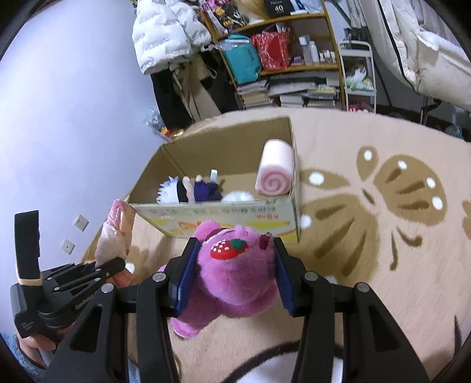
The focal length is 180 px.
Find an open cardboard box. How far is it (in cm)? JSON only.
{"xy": [224, 215], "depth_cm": 19.7}
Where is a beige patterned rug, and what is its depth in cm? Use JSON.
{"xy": [383, 206], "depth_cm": 20.8}
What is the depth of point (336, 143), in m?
0.326
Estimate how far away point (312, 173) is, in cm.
30.1
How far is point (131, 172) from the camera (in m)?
1.178
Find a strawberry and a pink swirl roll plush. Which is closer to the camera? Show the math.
Strawberry: at (235, 277), depth ≈ 8.8 cm
Pink swirl roll plush: at (275, 172), depth ≈ 23.9 cm
Compare the depths: 8.8 < 23.9
Closer: strawberry
